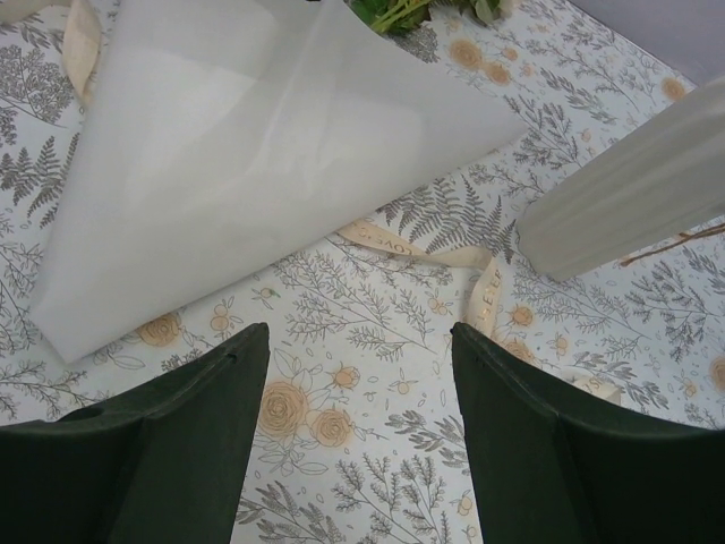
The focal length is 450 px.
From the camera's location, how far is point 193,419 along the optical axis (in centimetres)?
8.5

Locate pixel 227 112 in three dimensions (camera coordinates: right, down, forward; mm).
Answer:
(-95, -115, 310)

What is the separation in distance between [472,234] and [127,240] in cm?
28.6

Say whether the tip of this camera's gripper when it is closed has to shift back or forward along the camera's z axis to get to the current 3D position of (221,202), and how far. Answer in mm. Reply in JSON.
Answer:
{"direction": "forward", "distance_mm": 152}

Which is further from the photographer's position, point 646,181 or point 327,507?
point 327,507

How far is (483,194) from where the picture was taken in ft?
1.417

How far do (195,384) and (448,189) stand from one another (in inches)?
14.42

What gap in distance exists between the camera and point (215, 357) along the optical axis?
0.363ft

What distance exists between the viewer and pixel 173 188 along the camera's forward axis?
11.41 inches

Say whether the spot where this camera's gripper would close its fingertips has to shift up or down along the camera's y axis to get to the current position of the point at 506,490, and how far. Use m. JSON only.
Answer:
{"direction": "down", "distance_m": 0.026}

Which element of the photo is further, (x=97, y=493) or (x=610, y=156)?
(x=610, y=156)

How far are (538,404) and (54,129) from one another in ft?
1.326

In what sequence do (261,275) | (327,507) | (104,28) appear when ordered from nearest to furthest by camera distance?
1. (327,507)
2. (261,275)
3. (104,28)

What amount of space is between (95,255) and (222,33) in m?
0.181

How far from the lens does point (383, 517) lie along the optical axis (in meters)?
0.322

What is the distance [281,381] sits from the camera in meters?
0.332

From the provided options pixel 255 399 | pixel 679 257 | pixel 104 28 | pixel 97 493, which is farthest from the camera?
pixel 679 257

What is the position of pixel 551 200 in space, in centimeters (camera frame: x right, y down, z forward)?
(16.4, -6.7, 38.5)

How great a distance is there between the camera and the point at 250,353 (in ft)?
0.416

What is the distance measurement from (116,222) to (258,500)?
0.208 meters

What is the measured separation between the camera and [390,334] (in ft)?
1.197

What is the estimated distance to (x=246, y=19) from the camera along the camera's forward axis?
328mm

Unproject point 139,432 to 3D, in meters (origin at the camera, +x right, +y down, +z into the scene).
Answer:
(-0.034, 0.023, 0.066)

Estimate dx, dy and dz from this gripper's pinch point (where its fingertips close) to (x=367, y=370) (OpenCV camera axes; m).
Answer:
(0.005, 0.054, 0.203)

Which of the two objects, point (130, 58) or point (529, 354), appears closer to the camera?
point (130, 58)

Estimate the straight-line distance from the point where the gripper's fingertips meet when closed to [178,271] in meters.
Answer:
0.195

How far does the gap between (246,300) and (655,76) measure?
0.574 m
